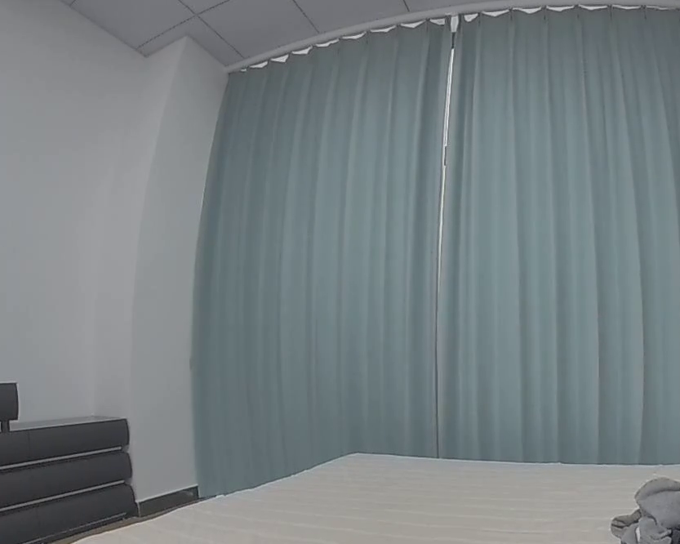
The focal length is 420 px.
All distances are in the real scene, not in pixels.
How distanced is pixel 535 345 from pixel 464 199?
0.819 metres

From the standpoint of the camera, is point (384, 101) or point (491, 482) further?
point (384, 101)

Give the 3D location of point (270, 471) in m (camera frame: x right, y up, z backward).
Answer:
(-0.453, -1.090, -2.339)

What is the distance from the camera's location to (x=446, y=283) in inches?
81.47

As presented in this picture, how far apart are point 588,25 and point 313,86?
5.433 feet

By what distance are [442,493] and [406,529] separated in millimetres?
312

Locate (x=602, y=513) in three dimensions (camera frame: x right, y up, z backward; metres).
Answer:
(0.576, -0.542, -0.728)

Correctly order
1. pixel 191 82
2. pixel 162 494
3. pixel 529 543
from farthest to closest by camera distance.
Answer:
pixel 191 82 → pixel 162 494 → pixel 529 543

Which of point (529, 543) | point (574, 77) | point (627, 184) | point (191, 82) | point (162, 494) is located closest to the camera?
point (529, 543)

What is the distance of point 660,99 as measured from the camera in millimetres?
1775

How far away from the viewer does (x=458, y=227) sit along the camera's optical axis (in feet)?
6.920

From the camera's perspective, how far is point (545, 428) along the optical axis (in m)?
1.662

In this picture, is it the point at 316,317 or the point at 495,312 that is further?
the point at 316,317

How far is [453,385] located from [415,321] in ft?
1.221

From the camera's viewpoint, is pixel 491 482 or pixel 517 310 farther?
pixel 517 310

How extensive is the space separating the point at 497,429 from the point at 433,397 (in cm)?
35.0

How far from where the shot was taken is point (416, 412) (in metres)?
1.986

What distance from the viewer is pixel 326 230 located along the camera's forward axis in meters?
2.480

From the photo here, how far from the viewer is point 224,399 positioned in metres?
2.598

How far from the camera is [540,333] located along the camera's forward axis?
178.6 cm

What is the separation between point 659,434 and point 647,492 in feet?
3.876

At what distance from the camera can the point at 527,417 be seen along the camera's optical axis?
1.717 meters

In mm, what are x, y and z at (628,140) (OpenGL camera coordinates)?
(1330, 744, -1803)
